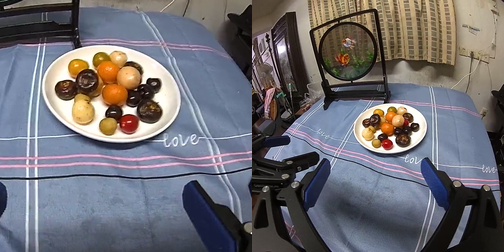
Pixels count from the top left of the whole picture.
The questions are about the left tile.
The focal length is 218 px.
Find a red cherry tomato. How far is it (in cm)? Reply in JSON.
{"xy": [128, 123], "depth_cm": 34.1}
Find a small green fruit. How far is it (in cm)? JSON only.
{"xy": [107, 126], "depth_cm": 33.8}
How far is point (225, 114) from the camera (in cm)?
39.5
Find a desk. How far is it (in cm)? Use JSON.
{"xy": [94, 249], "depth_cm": 24.7}
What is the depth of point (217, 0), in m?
1.021
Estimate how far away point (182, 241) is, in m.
0.251
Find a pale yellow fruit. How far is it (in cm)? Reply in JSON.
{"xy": [83, 112], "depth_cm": 34.1}
